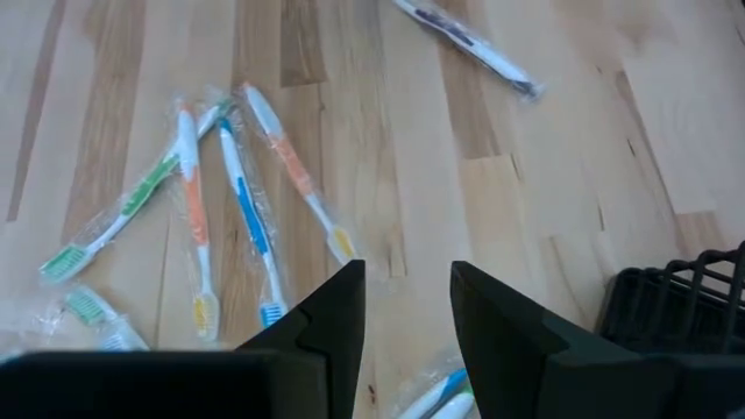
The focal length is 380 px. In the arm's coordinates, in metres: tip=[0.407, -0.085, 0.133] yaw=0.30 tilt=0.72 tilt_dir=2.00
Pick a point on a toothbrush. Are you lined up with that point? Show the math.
Toothbrush: pixel (338, 236)
Where the gripper would land if it went straight down: (415, 316)
Error right in the picture ≈ -0.051 m
Error up in the picture ≈ 0.052 m
Picture right, in the arm's axes = (cos(yaw), sin(yaw)) = (cos(0.30), sin(0.30)) = (0.955, 0.296)
Picture up, in the arm's axes = (-sin(yaw), cos(yaw)) = (-0.296, 0.955)
Move = error right × picture right + error up × picture up = -0.051 × (0.955, 0.296) + 0.052 × (-0.296, 0.955) = (-0.064, 0.035) m
Target = tip + move = (0.407, -0.085) + (-0.064, 0.035) = (0.343, -0.050) m
Distance to move = √((-0.064)² + 0.035²) = 0.073 m
Lined up (within 0.02 m)? 0.073 ≥ 0.02, so no
